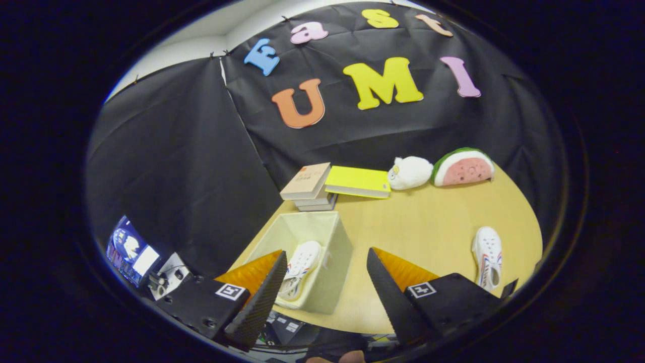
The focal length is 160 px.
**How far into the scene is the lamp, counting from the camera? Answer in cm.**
lamp not found

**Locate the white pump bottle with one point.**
white pump bottle not visible

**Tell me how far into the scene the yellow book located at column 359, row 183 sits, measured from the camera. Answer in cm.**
around 65.5 centimetres

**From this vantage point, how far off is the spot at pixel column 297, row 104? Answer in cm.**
around 83.9 centimetres

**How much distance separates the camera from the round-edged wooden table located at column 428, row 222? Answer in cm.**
around 43.1 centimetres

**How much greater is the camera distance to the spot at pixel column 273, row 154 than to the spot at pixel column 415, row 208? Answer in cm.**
around 55.2 centimetres

